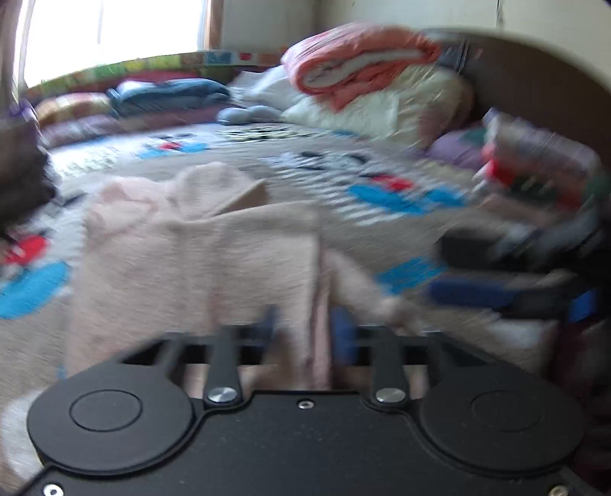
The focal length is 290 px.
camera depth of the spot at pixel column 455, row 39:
854 mm.
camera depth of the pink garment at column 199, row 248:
208 mm.
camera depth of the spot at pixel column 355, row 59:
833 mm.
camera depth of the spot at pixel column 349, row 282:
196 mm.
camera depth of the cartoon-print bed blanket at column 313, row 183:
443 mm.
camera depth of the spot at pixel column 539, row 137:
335 mm.
